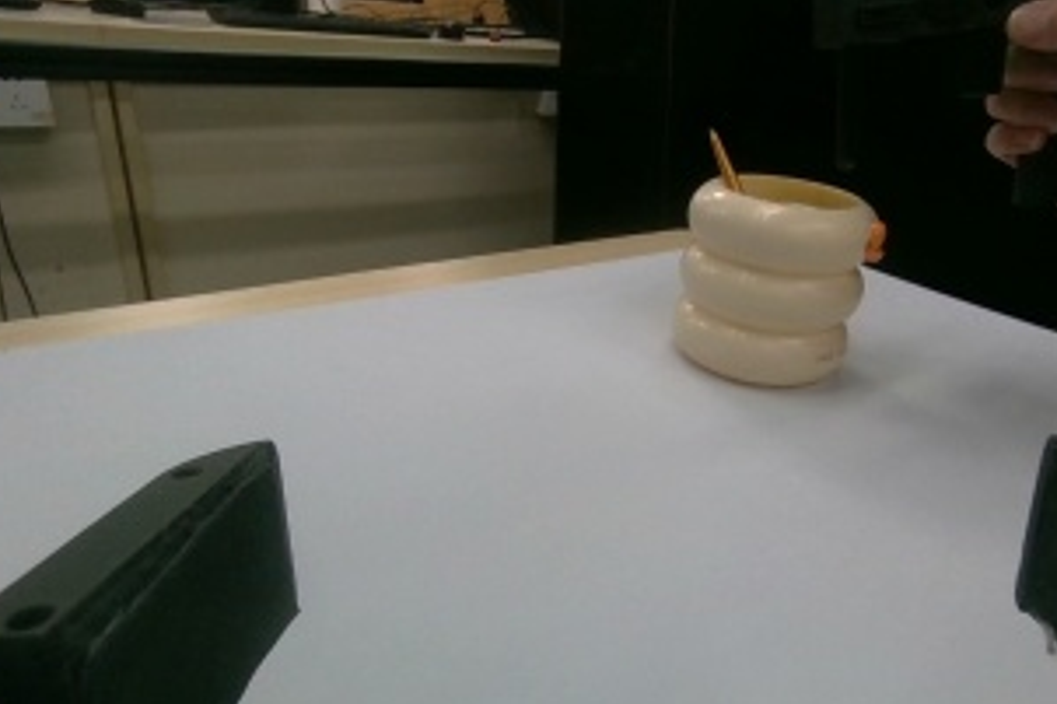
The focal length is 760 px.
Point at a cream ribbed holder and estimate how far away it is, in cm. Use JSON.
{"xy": [771, 264], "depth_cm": 38.7}
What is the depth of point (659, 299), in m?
0.536
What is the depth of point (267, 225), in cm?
151.8
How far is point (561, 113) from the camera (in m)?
1.426
